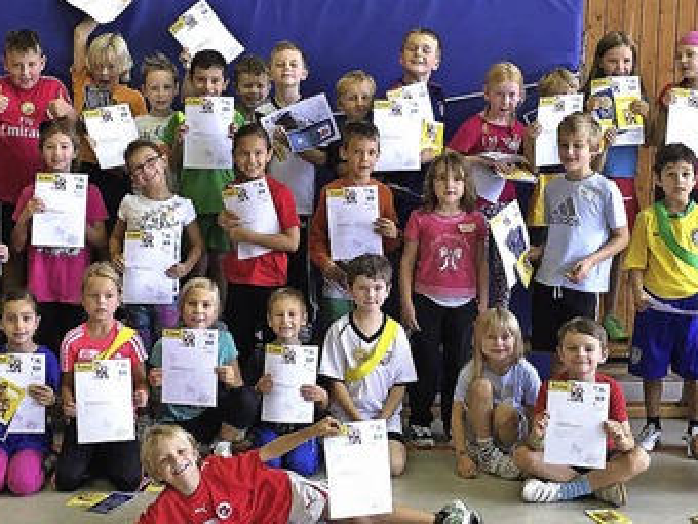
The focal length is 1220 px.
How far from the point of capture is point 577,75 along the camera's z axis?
5.91m

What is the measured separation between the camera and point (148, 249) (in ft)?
16.1

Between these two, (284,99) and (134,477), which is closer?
(134,477)

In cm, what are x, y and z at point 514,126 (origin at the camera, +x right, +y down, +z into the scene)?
(72, -59, 543)

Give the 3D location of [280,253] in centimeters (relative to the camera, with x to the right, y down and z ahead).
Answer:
(-29, -3, 511)

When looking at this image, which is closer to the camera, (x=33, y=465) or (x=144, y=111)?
(x=33, y=465)

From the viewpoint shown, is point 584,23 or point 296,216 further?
point 584,23

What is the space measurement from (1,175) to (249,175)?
46.7 inches

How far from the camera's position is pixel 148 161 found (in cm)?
492

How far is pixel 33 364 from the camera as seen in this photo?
4.42m

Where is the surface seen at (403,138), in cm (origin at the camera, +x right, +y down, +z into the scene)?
(23, -53, 527)

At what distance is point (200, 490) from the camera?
151 inches

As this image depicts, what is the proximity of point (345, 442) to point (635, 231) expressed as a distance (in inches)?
73.7

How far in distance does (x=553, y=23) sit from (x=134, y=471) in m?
3.01

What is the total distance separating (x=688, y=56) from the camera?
18.2ft

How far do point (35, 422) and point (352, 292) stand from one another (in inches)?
52.2

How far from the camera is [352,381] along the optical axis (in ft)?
15.5

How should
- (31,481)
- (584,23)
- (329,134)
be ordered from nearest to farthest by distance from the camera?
1. (31,481)
2. (329,134)
3. (584,23)

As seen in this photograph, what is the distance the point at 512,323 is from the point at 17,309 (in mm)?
1861

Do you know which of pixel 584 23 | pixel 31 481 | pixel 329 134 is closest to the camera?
pixel 31 481

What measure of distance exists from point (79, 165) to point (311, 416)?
5.41ft

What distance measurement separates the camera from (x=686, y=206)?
16.5 ft

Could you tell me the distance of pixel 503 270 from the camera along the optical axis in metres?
5.11
